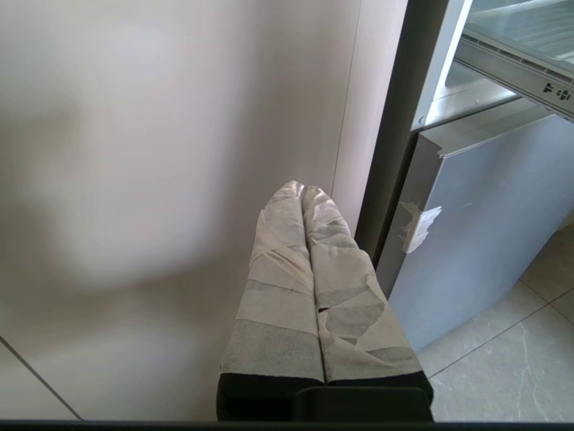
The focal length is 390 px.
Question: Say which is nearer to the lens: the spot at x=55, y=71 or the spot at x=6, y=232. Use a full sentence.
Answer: In this photo, of the spot at x=55, y=71 and the spot at x=6, y=232, the one closer to the camera is the spot at x=55, y=71.

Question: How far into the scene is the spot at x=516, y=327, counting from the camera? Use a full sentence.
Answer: Judging by eye, the spot at x=516, y=327 is 48.3 inches from the camera.

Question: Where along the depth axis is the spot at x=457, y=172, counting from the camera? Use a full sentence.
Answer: The range from the camera to the spot at x=457, y=172 is 21.9 inches.

